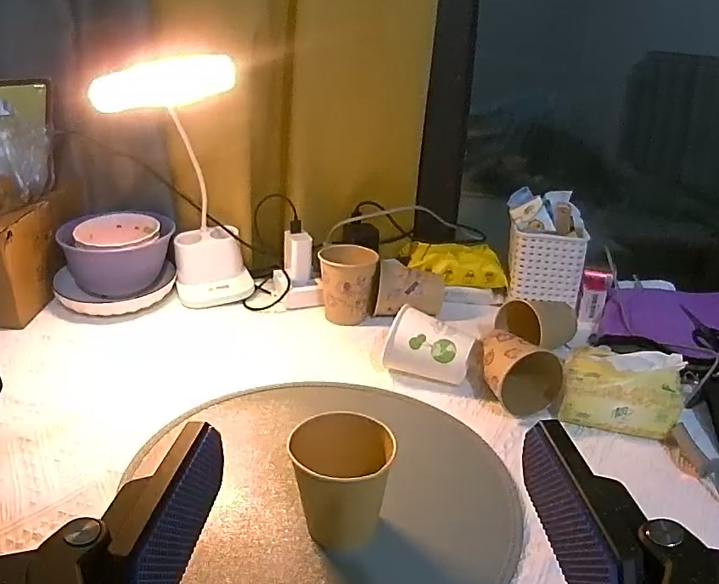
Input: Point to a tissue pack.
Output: (620,395)
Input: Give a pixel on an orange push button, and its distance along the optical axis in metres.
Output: Can't see any orange push button.
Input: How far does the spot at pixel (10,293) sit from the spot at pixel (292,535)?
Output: 0.451 m.
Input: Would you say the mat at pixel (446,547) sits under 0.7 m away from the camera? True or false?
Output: True.
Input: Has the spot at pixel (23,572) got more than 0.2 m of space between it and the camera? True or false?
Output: False.
